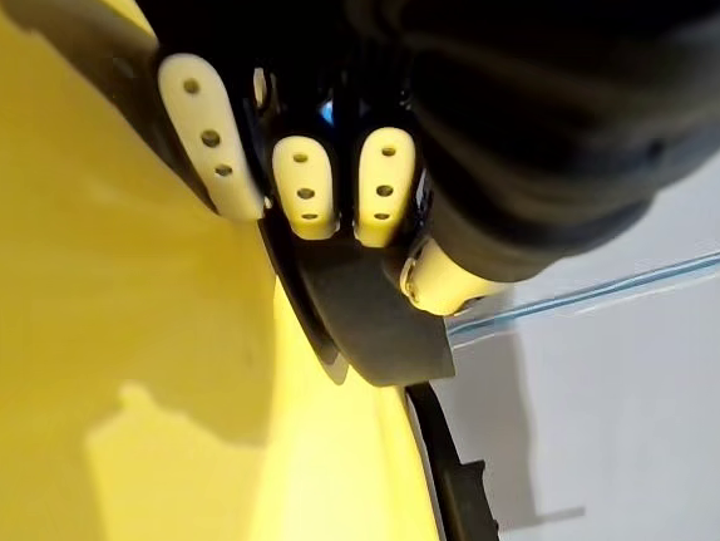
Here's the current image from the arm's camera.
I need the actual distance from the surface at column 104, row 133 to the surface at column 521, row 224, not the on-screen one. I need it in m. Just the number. 0.099
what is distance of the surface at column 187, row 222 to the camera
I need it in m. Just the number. 0.117
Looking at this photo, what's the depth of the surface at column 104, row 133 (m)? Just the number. 0.095
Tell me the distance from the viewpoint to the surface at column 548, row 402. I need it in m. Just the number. 0.815
